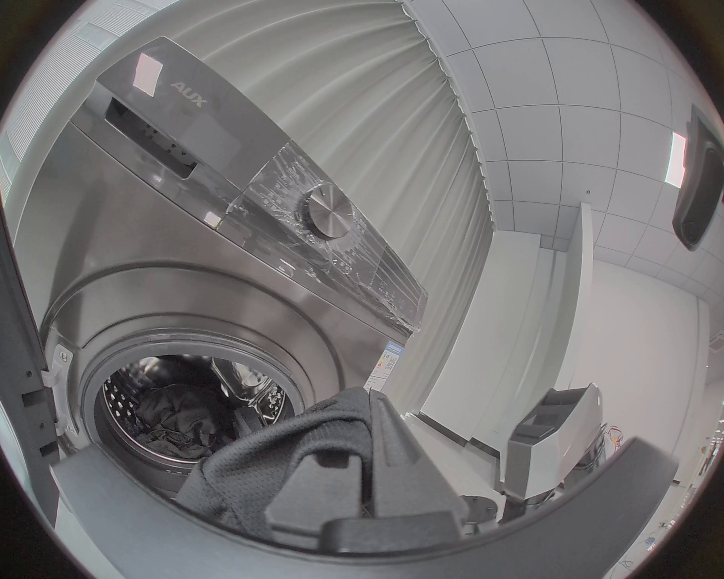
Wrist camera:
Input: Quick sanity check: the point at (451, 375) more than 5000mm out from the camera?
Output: no
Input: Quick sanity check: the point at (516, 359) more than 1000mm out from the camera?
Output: yes
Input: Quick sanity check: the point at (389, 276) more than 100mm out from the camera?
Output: yes
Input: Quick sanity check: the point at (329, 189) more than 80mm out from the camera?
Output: yes
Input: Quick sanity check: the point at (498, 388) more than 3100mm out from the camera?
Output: no
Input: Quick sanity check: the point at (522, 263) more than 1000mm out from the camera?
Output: yes
